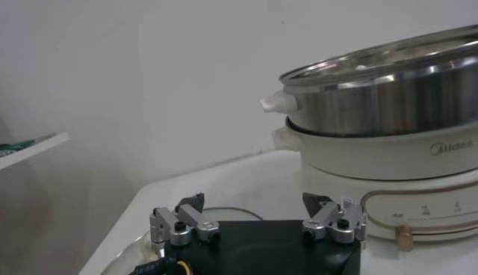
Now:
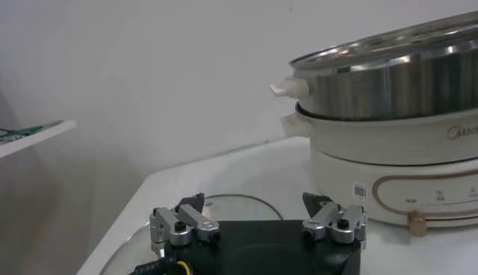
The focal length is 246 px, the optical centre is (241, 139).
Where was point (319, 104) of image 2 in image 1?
[307, 119]
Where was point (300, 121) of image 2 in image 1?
[290, 135]
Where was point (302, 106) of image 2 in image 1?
[292, 120]
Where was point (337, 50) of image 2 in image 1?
[325, 64]
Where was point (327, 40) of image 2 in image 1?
[318, 53]
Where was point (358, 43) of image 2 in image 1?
[347, 57]
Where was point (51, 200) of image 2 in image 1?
[43, 213]
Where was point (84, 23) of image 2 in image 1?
[78, 37]
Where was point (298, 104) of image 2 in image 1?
[288, 118]
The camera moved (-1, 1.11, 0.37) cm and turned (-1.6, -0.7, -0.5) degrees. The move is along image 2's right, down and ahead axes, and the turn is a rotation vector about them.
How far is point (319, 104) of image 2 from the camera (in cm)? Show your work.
Match in image 1: (307, 119)
Lens distortion: small
Without the rotation = (307, 119) rotated by (1.6, 0.7, 0.5) degrees = (311, 113)
Disparity in y = 113 - 104 = 9 px, too small to triangulate
Depth by eye ≈ 31.6 cm
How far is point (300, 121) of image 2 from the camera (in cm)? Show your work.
Match in image 1: (290, 135)
Lens distortion: small
Without the rotation = (290, 135) rotated by (1.6, 0.7, 0.5) degrees = (293, 129)
Disparity in y = 129 - 121 = 8 px, too small to triangulate
Depth by eye ≈ 35.9 cm
